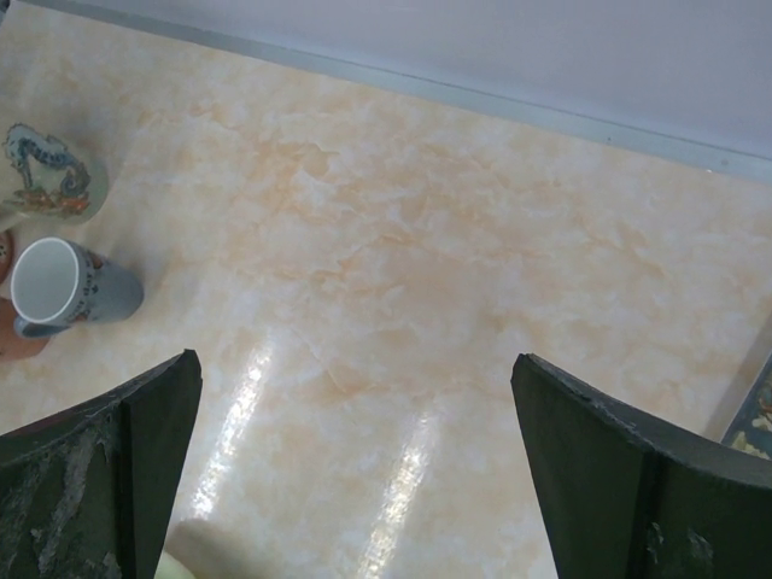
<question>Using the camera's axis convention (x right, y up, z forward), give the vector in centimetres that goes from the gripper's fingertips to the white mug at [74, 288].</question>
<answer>[-22.2, 2.4, 24.6]</answer>
